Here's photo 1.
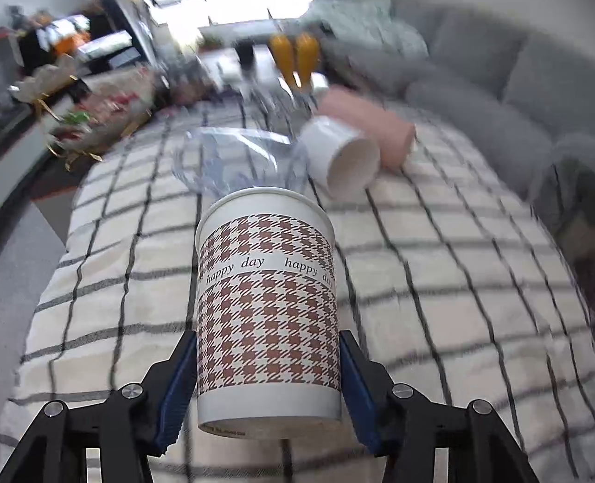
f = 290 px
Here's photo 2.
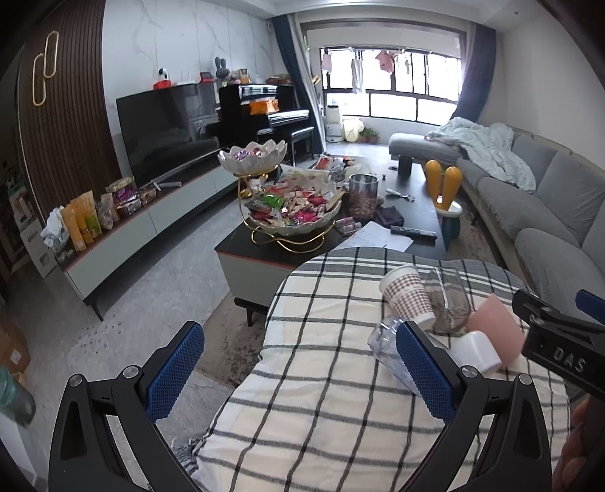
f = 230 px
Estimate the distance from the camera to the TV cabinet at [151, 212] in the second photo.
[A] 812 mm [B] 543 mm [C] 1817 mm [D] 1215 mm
D
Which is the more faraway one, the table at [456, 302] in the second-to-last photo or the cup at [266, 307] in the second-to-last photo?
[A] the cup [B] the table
B
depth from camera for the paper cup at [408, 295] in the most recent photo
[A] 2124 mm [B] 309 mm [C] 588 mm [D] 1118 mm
B
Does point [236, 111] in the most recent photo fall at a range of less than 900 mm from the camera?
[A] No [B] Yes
A
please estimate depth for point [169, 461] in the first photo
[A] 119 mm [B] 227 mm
A
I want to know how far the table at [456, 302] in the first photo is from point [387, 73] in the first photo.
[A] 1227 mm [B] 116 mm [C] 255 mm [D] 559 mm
A
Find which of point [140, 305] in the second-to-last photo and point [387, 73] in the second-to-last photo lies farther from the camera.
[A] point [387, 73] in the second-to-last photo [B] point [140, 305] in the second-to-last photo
A
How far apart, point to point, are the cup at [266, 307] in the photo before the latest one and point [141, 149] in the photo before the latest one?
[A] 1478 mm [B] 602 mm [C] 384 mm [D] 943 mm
C
